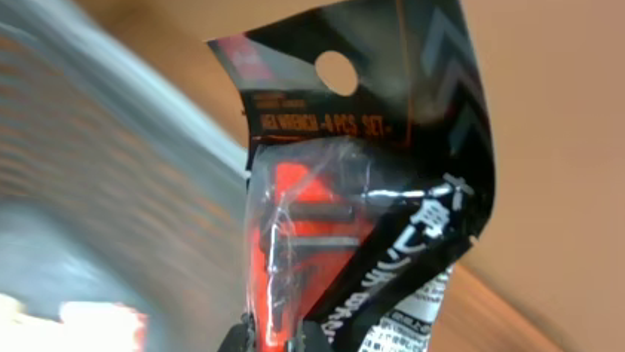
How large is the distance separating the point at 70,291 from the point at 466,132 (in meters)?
0.42

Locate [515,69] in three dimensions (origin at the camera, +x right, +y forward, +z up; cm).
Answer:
(19.8, 48.5, 10.5)

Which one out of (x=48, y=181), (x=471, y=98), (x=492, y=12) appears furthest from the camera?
(x=492, y=12)

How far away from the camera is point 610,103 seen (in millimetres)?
460

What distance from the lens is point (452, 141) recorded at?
0.12 metres

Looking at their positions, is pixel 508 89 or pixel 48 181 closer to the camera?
pixel 48 181

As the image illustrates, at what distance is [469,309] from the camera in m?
0.66

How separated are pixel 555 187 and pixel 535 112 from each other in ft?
0.33

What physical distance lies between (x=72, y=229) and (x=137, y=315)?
0.329 ft

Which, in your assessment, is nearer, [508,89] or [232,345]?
[232,345]

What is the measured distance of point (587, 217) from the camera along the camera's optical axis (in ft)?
1.81

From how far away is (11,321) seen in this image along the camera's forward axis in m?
0.39

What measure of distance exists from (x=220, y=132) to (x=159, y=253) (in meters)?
0.15

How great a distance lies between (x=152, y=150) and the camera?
302 millimetres

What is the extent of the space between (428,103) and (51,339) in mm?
408

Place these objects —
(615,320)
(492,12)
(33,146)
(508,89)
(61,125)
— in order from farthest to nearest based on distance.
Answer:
(615,320), (508,89), (492,12), (33,146), (61,125)

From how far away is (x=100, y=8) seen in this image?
0.63 meters

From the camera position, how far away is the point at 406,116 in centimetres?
12.8

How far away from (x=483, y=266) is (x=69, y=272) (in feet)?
1.75

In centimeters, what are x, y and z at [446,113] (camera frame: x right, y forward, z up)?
(3.3, 12.4, 1.6)

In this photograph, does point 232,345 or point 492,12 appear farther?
point 492,12

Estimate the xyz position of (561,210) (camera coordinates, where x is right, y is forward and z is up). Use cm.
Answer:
(28.2, 56.4, -3.9)

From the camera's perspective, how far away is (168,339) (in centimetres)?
43.7
